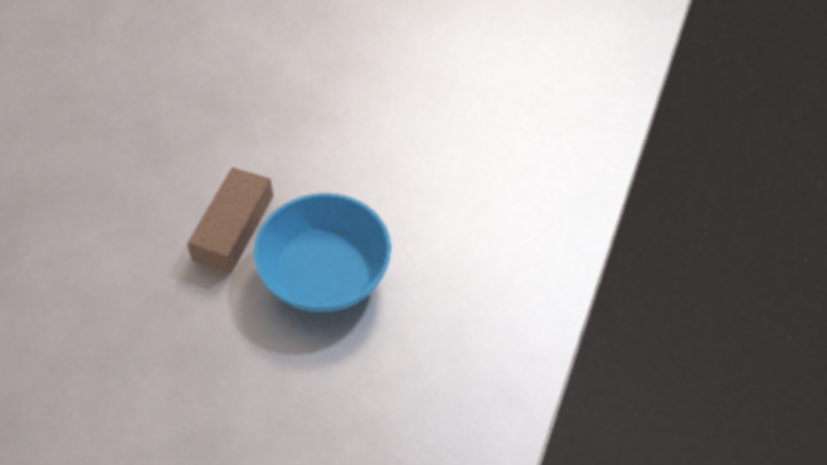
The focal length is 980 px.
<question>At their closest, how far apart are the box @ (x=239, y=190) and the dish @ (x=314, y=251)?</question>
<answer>0.013m.</answer>
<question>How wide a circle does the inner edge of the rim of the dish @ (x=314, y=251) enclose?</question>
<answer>0.077m.</answer>
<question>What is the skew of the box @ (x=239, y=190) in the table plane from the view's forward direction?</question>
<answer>18°.</answer>
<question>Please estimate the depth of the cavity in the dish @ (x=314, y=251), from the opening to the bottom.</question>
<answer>0.020m.</answer>
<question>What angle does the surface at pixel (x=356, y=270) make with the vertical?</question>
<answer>90°.</answer>
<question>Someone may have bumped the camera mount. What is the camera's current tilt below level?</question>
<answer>55°.</answer>
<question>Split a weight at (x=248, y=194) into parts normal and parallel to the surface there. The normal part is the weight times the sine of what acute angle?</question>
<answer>89°.</answer>
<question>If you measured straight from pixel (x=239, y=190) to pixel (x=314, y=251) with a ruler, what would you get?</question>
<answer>0.062m.</answer>
